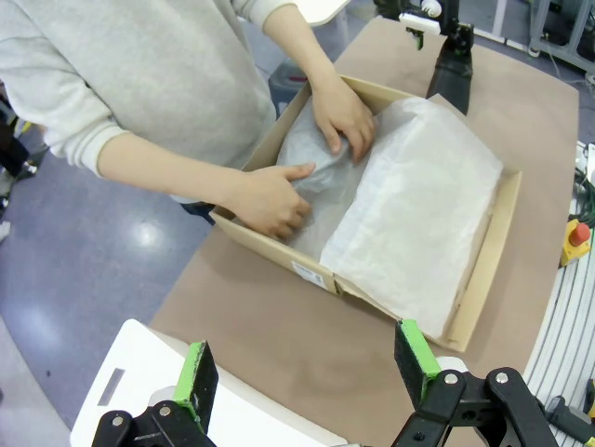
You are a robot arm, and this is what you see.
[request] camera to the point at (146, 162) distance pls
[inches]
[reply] Somewhere near 18.1 inches.
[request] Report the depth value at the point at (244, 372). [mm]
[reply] I'd say 505 millimeters.
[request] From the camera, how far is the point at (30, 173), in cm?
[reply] Estimated at 238.8 centimeters.
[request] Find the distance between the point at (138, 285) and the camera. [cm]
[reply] 170.5 centimeters, roughly.
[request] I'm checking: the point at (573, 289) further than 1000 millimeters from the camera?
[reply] no
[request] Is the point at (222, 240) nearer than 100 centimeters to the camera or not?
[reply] yes
